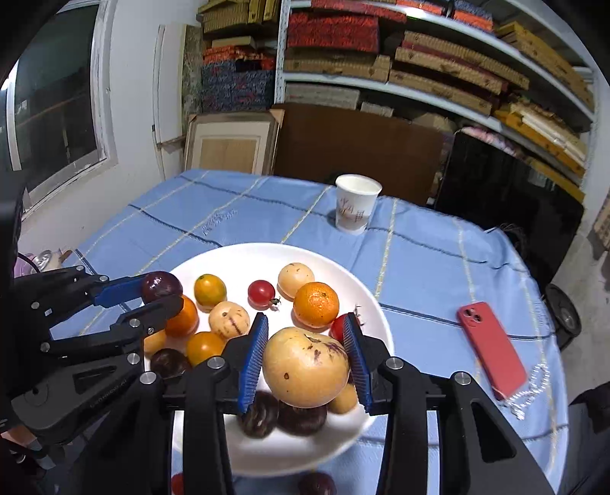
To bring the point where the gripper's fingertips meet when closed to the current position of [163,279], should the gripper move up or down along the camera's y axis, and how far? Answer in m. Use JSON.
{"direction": "up", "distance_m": 0.022}

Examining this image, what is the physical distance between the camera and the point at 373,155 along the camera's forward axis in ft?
3.387

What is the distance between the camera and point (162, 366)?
0.530ft

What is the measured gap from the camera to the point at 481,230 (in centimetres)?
44.1

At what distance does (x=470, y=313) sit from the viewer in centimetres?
25.8

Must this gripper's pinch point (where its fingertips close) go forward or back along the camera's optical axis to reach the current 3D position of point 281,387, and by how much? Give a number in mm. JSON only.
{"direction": "back", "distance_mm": 40}

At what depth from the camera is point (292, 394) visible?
0.288 ft

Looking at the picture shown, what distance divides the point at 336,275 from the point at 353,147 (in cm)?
97.7

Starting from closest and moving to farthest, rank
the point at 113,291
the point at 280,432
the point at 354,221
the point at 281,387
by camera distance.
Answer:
the point at 281,387, the point at 113,291, the point at 280,432, the point at 354,221

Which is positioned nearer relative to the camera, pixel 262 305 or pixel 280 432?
pixel 280 432

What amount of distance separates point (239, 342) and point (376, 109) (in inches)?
48.29

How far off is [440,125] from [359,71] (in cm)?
47.0

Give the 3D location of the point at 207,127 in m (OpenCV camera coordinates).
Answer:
(-0.596, -0.793, 1.156)

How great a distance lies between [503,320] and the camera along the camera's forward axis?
25.5 cm

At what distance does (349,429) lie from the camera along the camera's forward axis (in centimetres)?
14.2

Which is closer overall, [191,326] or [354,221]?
[191,326]

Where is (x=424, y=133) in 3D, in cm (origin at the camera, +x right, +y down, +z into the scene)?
(55.5, -59.6, 89.2)

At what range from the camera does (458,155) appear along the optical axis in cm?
81.6

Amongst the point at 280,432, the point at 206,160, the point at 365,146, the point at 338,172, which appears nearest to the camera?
the point at 280,432

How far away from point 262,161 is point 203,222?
0.891 m

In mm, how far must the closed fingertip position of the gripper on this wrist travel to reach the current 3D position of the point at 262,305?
127

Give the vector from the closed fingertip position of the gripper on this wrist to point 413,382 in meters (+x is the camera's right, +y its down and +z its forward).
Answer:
(0.033, 0.003, -0.067)

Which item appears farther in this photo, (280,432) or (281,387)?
(280,432)

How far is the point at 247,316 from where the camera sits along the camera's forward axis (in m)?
0.211

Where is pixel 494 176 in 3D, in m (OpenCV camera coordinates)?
(0.867, -0.387, 0.775)

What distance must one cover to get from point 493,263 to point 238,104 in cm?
147.1

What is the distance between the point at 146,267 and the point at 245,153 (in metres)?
1.052
